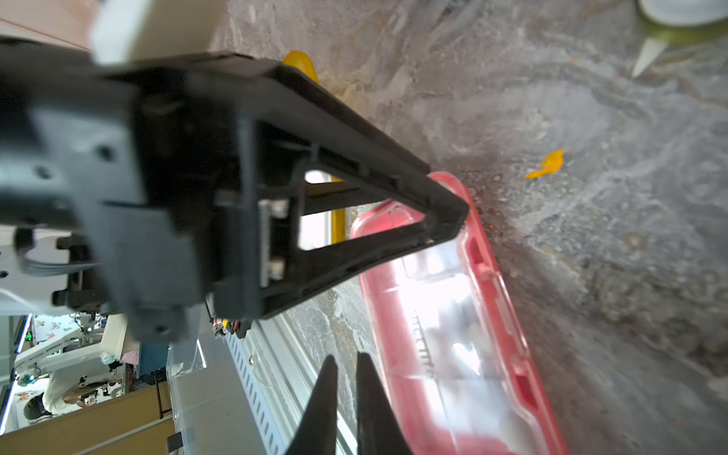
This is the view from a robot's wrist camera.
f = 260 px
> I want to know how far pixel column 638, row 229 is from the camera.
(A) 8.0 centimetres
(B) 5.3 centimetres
A
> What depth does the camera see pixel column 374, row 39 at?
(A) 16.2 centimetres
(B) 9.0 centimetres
A
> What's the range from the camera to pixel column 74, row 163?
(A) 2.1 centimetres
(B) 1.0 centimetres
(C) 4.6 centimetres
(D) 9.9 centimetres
C
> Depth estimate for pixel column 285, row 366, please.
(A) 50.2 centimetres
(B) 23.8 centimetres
B
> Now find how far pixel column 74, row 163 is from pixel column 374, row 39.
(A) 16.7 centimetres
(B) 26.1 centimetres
A
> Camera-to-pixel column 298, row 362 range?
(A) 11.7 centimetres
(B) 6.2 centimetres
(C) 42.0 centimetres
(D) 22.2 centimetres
D
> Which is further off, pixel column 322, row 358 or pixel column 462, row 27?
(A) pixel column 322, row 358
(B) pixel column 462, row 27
A
